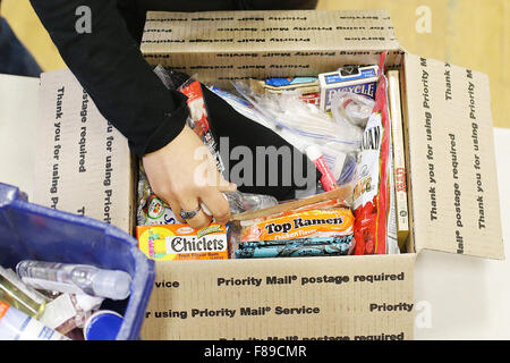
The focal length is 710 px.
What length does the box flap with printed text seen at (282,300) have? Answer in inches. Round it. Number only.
11
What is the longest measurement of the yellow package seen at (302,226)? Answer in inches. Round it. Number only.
6
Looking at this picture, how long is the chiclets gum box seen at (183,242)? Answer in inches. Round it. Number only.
4
